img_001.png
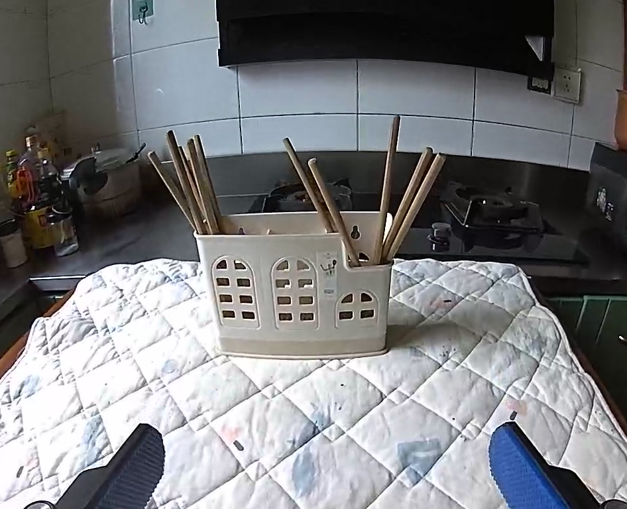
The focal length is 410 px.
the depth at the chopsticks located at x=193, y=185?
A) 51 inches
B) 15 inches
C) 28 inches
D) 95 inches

B

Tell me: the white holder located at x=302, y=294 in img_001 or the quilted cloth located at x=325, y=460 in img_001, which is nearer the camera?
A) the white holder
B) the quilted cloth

B

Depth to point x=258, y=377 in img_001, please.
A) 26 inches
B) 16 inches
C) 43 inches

B

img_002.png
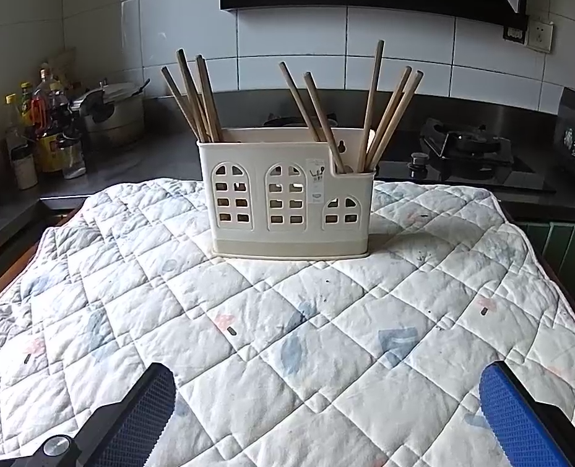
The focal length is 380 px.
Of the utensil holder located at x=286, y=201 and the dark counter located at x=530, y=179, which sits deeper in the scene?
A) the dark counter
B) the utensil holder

A

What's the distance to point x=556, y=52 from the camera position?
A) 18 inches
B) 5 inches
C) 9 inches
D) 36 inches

D

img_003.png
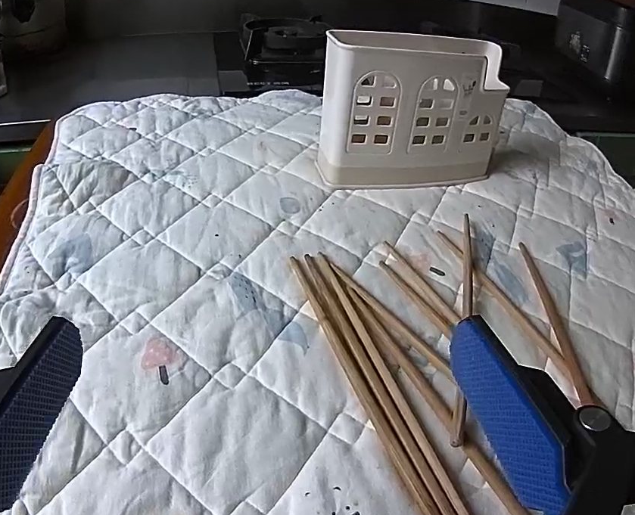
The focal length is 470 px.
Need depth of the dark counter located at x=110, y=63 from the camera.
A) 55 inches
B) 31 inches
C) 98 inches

B

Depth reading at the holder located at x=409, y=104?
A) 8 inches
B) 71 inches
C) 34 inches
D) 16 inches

D

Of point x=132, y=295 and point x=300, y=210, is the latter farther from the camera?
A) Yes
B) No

A

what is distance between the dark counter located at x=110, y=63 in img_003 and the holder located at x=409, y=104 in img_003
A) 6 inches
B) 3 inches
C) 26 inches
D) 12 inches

C

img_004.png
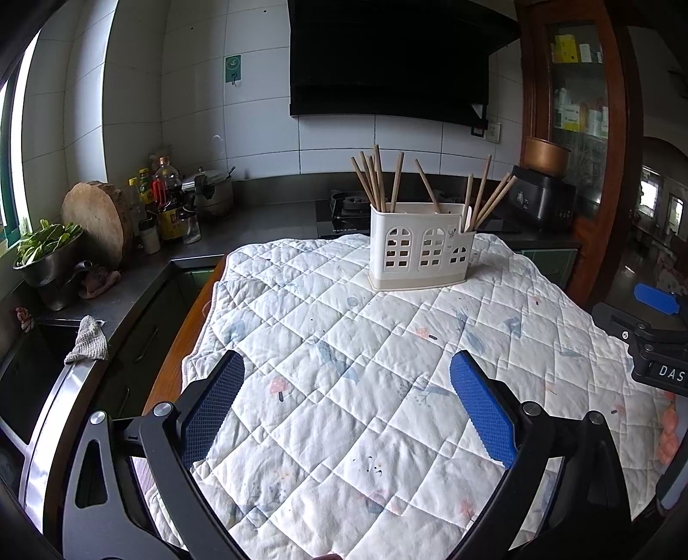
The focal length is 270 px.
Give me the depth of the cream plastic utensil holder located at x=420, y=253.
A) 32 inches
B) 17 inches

B

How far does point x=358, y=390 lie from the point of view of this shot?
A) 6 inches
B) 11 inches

B

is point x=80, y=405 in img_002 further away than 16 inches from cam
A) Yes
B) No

B

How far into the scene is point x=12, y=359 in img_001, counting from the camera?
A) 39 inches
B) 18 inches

B

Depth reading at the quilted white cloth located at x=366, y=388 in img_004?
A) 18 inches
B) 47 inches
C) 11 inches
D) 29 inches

C

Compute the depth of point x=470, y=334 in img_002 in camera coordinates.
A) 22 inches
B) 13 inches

B

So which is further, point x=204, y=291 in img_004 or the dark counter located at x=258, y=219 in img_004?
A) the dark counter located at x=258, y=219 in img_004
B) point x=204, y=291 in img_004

A

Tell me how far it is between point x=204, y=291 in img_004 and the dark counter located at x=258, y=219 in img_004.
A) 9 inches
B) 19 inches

B

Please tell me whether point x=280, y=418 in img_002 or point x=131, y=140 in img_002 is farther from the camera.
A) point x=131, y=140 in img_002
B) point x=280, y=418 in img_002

A

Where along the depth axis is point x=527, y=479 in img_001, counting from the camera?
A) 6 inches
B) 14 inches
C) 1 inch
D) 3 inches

D

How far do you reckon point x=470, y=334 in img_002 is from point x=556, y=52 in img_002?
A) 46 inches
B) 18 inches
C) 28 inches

A

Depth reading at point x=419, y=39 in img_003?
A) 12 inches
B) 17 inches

B

